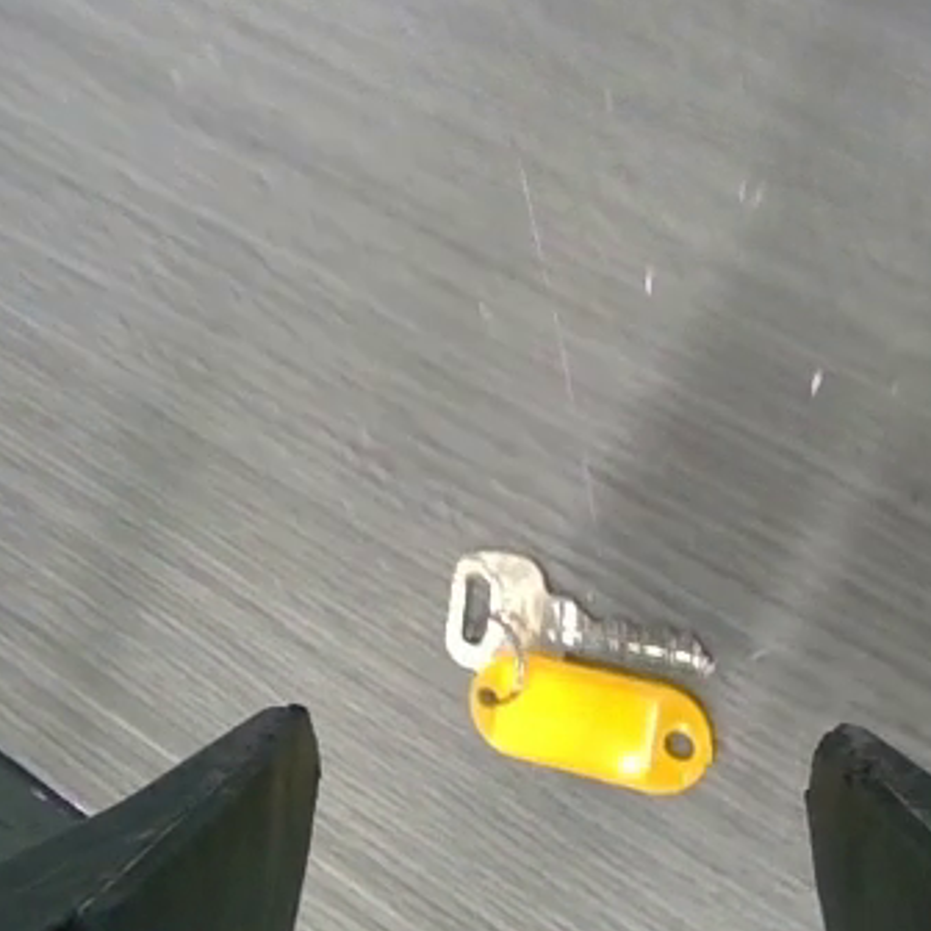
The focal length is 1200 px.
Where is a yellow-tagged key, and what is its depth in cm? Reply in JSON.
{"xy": [574, 716], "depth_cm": 22.9}
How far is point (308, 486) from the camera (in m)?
0.248
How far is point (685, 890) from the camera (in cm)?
23.5
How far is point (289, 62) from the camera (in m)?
0.229
